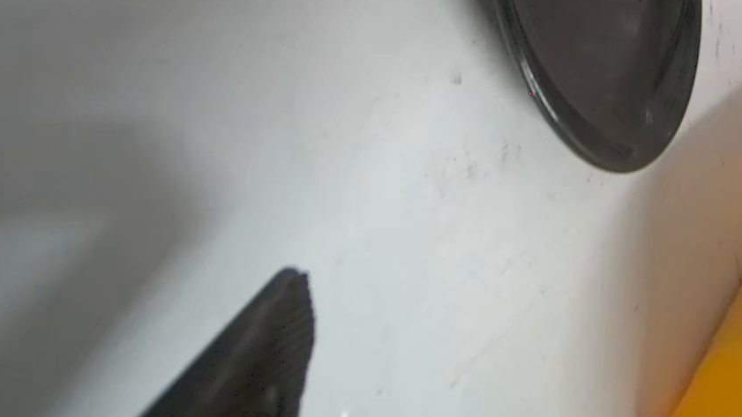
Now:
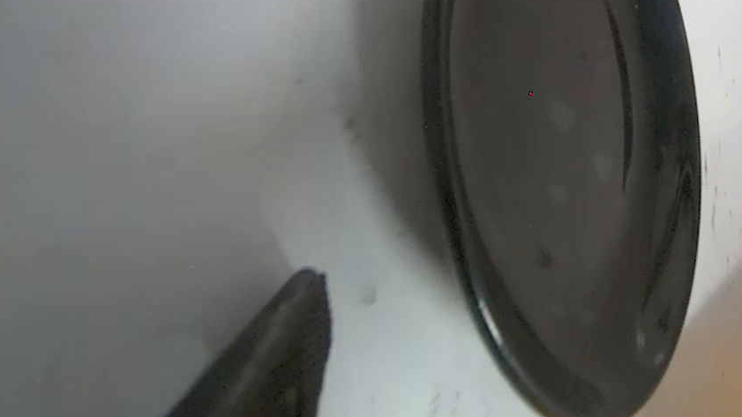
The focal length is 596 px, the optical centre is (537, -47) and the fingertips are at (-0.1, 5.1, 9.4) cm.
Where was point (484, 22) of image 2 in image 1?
out of view
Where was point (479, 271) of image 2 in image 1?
[527, 58]
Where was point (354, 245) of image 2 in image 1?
[443, 45]
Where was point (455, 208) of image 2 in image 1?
[510, 17]
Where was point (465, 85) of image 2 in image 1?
out of view
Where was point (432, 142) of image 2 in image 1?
out of view
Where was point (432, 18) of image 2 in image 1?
out of view
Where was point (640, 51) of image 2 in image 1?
out of view
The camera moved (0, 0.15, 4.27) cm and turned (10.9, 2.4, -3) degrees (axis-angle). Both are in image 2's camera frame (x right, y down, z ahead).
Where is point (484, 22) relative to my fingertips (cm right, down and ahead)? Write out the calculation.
Match in image 1: out of view, so can't triangulate
Depth by eye ≈ 14.5 cm
Right of the camera = (x - centre x) × depth / focal length = (484 - 537) × 14.5 / 596 = -1.3 cm
Down from the camera = (y - centre y) × depth / focal length = (22 - (-47)) × 14.5 / 596 = 1.7 cm
From the fingertips = (right, down, depth) - fingertips = (-1.3, 1.7, 14.5) - (-0.1, 5.1, 9.4) = (-1.2, -3.4, 5.1) cm
Would the fingertips close on that exact spot? no
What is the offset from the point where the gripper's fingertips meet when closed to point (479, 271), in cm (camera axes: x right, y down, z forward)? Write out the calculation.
Match in image 1: (527, 58)
Lens distortion: small, but non-square pixels can throw off triangulation
Depth by eye ≈ 10.8 cm
Right of the camera ≈ -1.1 cm
Down from the camera ≈ 5.4 cm
From the fingertips = (right, down, depth) - fingertips = (-1.1, 5.4, 10.8) - (-0.1, 5.1, 9.4) = (-1.0, 0.3, 1.4) cm
Would the fingertips close on that exact spot? maybe
